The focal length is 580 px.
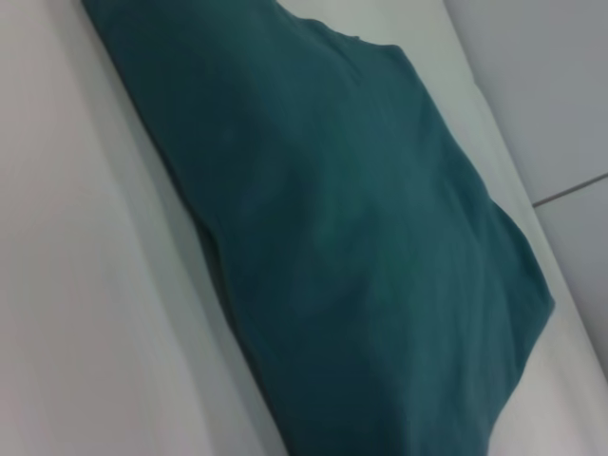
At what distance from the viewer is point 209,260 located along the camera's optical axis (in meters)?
0.197

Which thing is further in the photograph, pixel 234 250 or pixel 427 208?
pixel 427 208

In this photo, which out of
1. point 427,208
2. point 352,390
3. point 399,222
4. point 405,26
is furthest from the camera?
point 405,26

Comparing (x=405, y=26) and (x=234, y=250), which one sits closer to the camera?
(x=234, y=250)

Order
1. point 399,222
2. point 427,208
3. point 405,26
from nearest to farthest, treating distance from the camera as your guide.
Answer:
point 399,222
point 427,208
point 405,26

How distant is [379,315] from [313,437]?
44mm

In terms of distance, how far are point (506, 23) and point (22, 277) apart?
80.8cm

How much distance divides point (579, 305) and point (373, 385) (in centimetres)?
65.1

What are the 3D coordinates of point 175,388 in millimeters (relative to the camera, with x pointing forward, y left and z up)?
(163, 34, -44)

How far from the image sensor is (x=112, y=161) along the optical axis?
18.0cm

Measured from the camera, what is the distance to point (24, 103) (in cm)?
16.2

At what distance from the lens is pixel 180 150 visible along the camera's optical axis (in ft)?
0.628

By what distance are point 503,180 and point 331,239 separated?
0.549m

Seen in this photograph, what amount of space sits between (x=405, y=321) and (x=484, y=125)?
0.587m

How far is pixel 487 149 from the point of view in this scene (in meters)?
0.681

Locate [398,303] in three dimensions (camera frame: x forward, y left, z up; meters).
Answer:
(0.193, -0.034, -0.024)

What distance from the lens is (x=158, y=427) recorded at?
0.153m

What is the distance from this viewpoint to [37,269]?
5.66 inches

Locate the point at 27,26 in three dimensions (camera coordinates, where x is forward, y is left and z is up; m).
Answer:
(0.174, 0.080, 0.061)

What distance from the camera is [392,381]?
18.2 cm

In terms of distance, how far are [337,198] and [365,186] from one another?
18 mm

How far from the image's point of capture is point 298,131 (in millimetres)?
189

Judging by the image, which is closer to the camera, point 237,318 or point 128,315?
point 128,315
